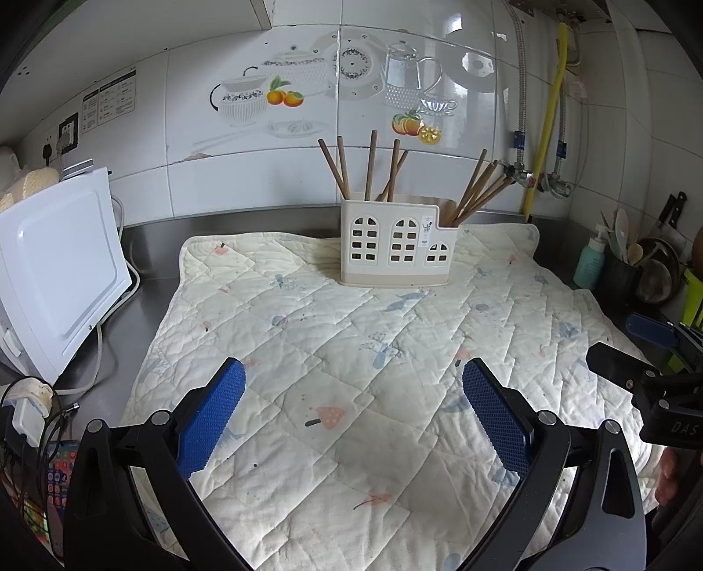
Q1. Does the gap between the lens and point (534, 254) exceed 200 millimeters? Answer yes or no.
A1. Yes.

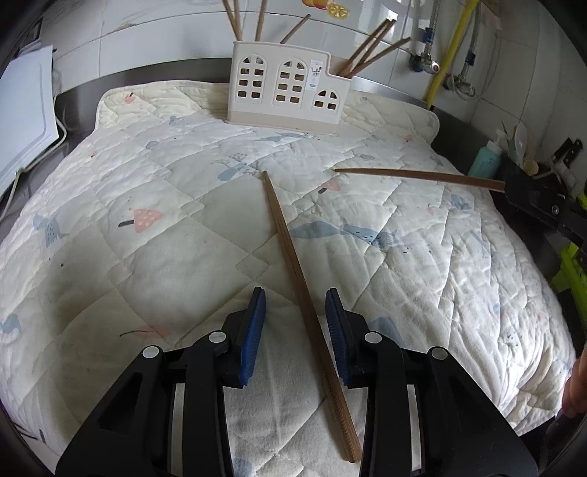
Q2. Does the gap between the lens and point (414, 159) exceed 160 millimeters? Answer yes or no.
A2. Yes.

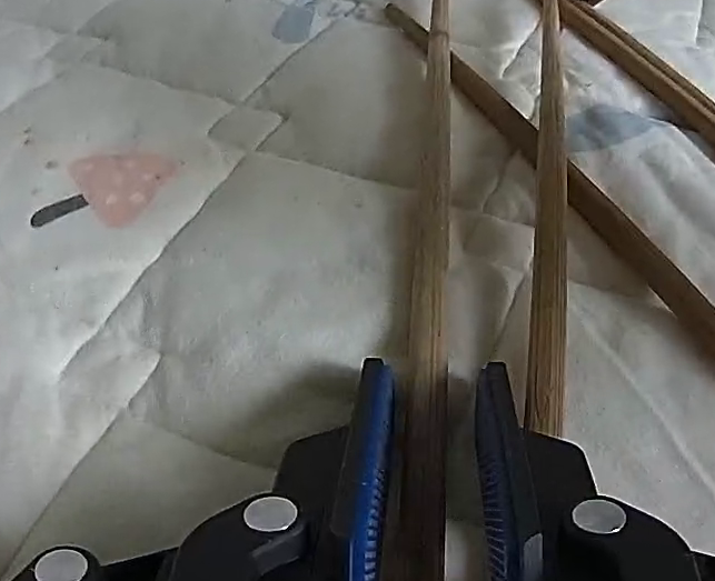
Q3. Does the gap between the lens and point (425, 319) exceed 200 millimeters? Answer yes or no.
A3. No.

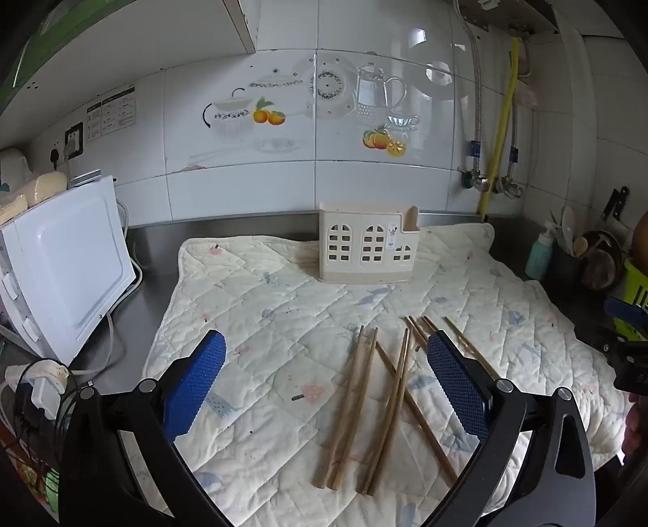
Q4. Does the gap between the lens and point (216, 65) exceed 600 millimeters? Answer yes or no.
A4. No.

